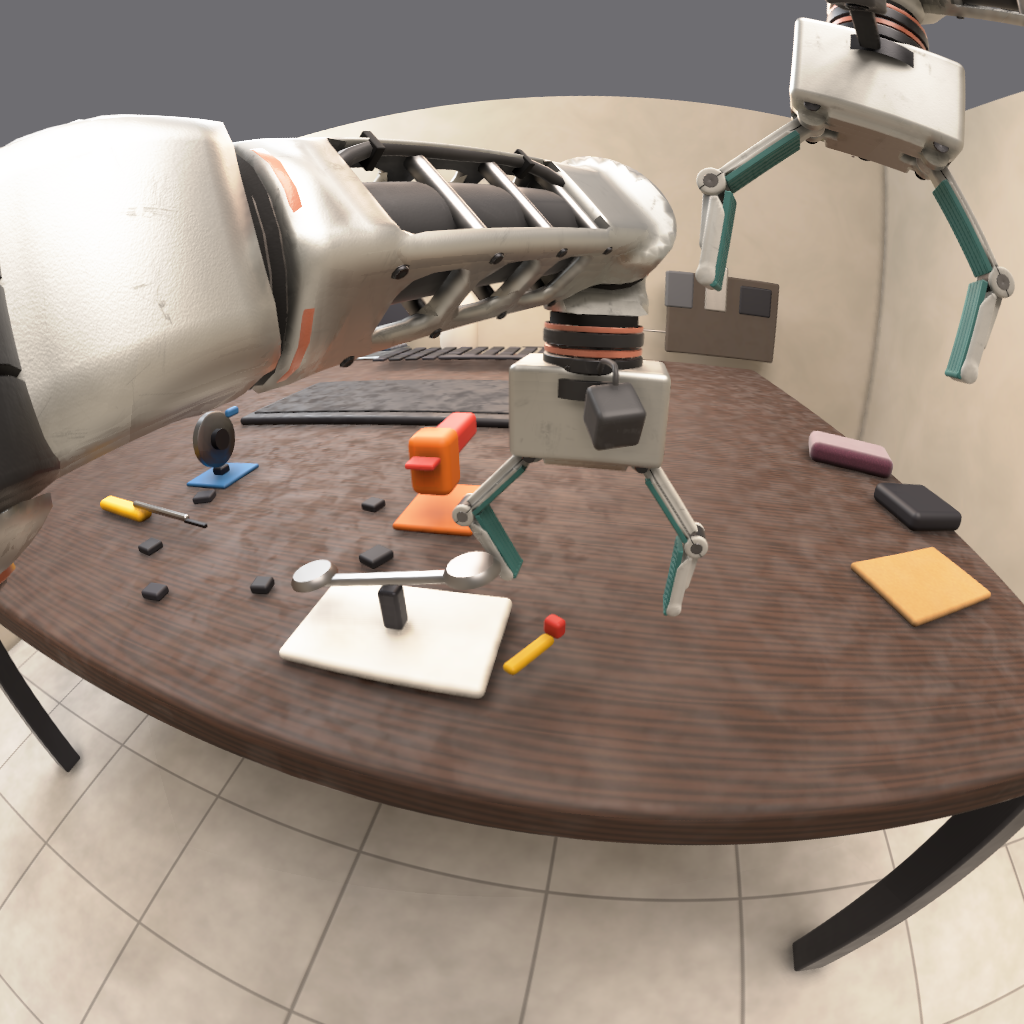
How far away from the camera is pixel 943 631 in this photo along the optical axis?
1.177 ft

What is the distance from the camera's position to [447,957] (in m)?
0.634

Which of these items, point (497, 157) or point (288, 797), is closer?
point (497, 157)

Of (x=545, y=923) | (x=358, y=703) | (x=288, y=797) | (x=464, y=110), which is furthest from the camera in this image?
(x=464, y=110)

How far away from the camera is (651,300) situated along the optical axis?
6.621 feet

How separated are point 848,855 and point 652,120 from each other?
266.7cm

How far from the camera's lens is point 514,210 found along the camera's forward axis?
17.2 centimetres

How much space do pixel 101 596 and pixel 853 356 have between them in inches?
107.85

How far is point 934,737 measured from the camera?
25.5cm

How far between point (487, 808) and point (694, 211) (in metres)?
2.303

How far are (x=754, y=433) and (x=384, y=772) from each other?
3.076 ft

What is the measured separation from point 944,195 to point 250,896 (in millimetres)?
1352

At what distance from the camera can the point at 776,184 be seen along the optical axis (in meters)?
1.636

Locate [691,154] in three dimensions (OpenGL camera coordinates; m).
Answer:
(0.795, 1.584, -1.666)

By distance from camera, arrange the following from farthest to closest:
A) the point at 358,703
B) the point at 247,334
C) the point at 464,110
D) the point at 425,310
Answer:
the point at 464,110
the point at 358,703
the point at 425,310
the point at 247,334

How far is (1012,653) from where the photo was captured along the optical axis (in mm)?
307

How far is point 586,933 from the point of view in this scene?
67.8 centimetres

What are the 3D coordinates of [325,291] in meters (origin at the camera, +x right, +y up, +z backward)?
(-0.046, 0.054, -0.106)

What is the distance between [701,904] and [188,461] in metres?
1.363

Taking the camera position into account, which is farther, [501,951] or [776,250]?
[776,250]

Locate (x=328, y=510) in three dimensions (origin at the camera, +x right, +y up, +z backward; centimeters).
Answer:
(-24.7, 0.2, -62.8)

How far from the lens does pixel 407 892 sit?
758 millimetres

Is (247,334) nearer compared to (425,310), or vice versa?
(247,334)
